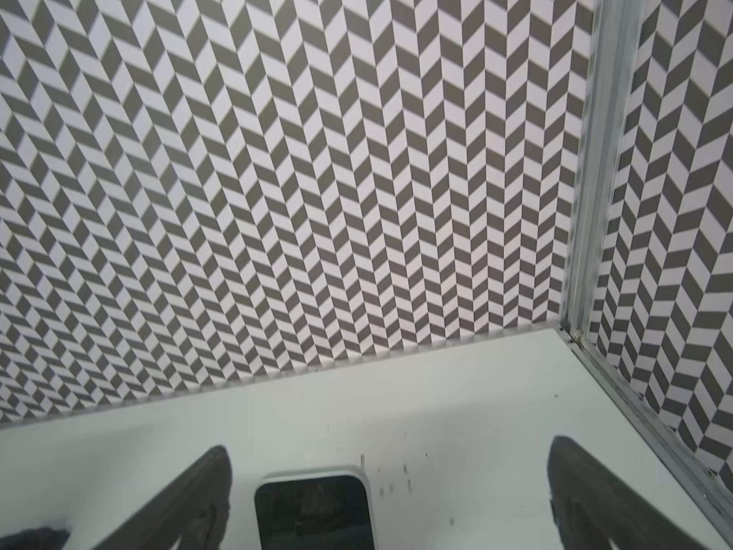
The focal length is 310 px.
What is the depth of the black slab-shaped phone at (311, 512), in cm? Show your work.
True span ≈ 6.7 cm
Edge pixels: (256, 512), (369, 512)
Apparent span = 369 − 256 = 113 px
Distance = focal length × true span / apparent span = 310 × 6.7 / 113 = 18.4 cm
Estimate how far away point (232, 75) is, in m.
0.35
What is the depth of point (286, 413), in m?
0.45
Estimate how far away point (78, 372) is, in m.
0.53
